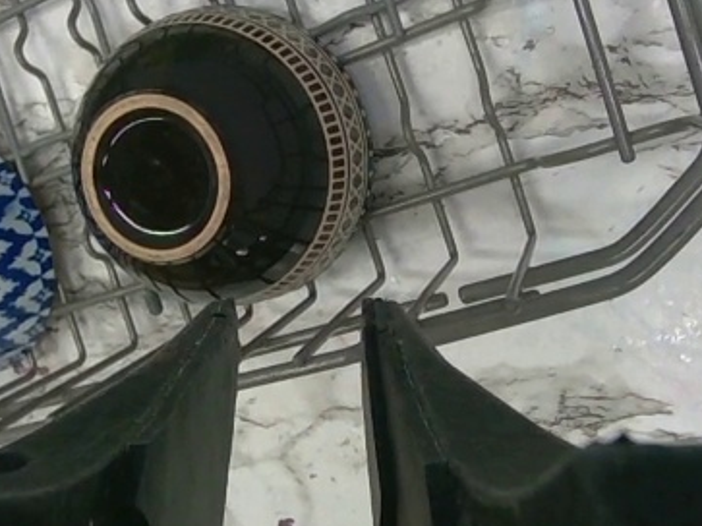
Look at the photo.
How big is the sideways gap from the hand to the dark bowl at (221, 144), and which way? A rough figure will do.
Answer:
0.03 m left.
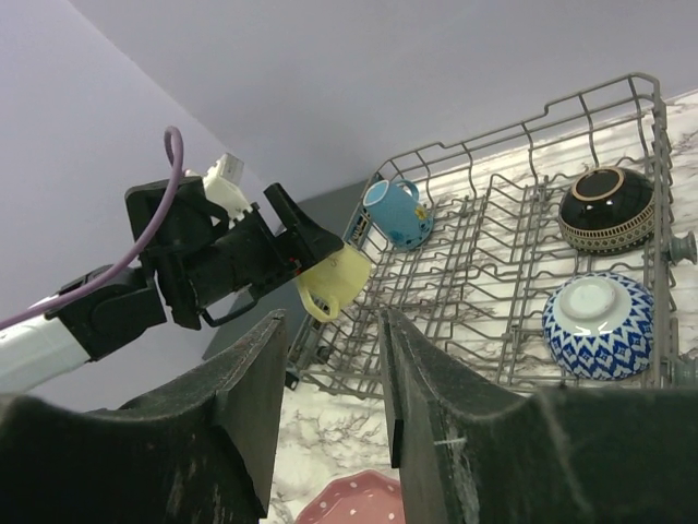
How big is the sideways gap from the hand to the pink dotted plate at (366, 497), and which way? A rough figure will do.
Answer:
0.02 m right.
